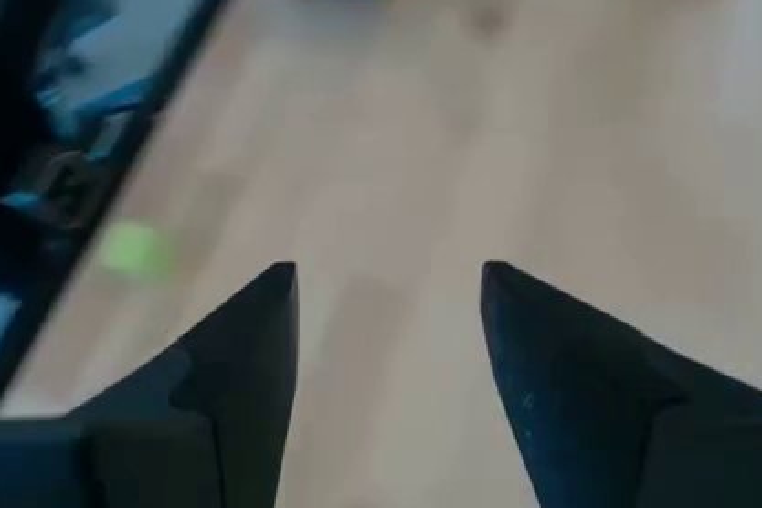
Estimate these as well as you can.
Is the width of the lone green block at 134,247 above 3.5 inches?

nope

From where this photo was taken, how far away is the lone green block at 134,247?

~0.378 metres

